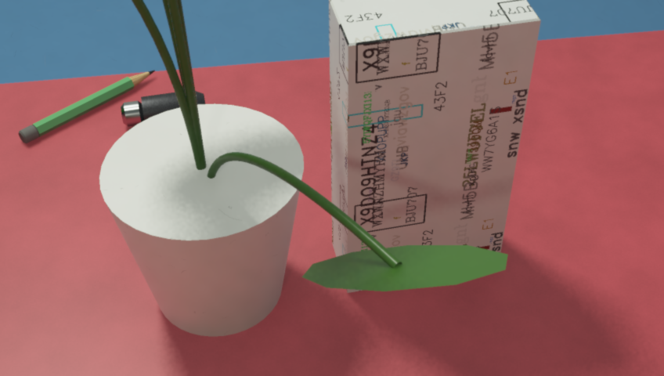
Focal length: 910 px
(1) Who's farther from the camera here, the box at <427, 117> or the pencil at <81, 107>?
Solution: The pencil is further.
(2) how far is the box at <427, 117> from the pencil at <81, 107> in real life
Answer in millimetres. Roughly is fine.
Solution: ~282 mm
(3) How much further from the lens than the surface at <381, 276> is the surface at <537, 60> (millimetres)? Roughly is fine.
Solution: Something like 342 mm.
